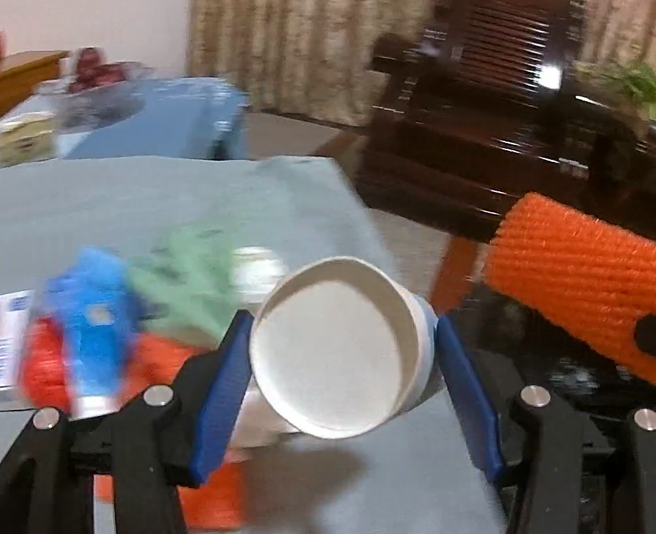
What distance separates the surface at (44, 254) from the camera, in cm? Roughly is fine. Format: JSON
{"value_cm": 36}

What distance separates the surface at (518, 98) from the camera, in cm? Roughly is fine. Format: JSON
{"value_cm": 150}

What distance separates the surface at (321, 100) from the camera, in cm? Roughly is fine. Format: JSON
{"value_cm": 218}

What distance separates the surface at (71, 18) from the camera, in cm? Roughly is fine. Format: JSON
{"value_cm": 137}

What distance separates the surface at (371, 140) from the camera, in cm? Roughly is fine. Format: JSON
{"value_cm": 134}

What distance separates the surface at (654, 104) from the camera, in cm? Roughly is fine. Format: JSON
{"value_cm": 111}

